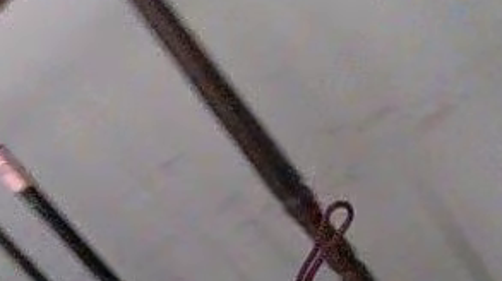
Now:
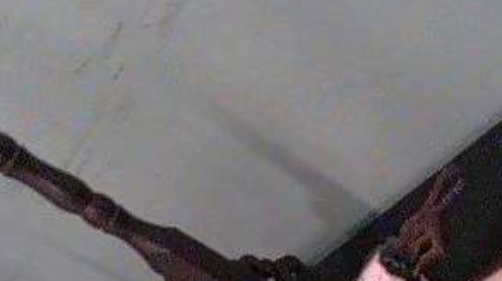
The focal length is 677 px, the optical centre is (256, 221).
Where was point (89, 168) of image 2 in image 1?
hidden
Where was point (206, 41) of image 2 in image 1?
[457, 147]
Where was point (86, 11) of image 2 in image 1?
[364, 87]
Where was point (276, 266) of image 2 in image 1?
out of view
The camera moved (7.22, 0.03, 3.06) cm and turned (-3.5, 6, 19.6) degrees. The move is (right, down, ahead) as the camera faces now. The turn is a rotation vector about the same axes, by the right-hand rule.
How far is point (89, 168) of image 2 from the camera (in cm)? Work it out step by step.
In image 1: hidden, so can't triangulate
Depth ≈ 39.5 cm
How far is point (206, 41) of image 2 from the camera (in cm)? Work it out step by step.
In image 1: (457, 147)
Lens distortion: small
Corrected for the turn = (457, 147) rotated by (3.5, -6, -19.6) degrees = (342, 57)
Disparity in x = 342 − 206 = 136 px
Pixels from centre = 342 − 256 = 86 px
Depth = (focal length × move right − pixels from centre × move ahead) / disparity = (677 × 7.22 − 86 × 3.06) / 136 = (4887.94 − 263.16) / 136 = 4624.78 / 136 = 34.0 cm
